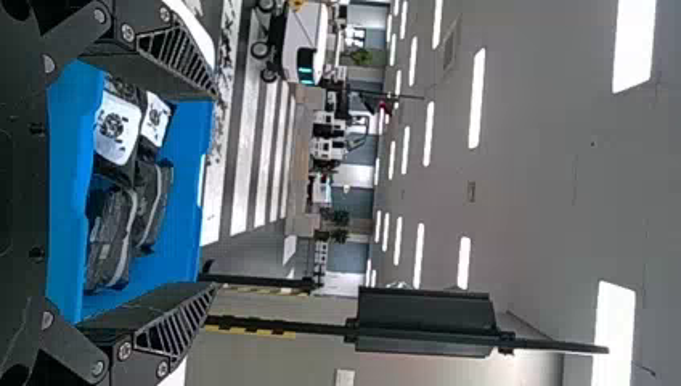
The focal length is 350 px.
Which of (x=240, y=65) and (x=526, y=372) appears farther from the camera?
(x=240, y=65)

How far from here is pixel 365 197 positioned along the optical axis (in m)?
11.591

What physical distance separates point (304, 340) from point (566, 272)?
6.351ft

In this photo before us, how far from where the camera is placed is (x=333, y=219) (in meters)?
11.625

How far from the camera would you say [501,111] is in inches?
148.94

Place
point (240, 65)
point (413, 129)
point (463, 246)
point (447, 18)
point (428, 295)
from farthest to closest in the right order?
point (413, 129) > point (447, 18) > point (463, 246) > point (240, 65) > point (428, 295)

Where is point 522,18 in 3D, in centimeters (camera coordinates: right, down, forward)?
(187.4, -178.7, 355.0)

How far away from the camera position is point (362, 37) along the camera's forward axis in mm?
10650

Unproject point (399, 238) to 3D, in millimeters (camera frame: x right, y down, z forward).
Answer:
(1340, 1084, 8018)

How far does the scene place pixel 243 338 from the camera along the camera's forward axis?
7.968 ft

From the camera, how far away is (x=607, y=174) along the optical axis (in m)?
2.168

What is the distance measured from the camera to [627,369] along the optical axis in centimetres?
188.1

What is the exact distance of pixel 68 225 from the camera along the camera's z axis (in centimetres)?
24.7

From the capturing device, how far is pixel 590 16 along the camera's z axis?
2.502 meters

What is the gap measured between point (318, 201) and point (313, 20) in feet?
21.581

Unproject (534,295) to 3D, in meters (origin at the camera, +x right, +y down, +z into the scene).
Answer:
(1.600, 0.857, 2.859)

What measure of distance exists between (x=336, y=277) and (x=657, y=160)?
10273 mm

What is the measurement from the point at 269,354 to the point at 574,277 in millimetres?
2191

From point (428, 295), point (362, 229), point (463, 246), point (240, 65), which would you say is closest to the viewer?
point (428, 295)

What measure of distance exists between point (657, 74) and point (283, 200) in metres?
5.263

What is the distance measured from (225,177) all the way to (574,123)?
110.48 inches

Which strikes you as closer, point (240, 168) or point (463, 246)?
point (240, 168)

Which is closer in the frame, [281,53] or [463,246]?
[281,53]
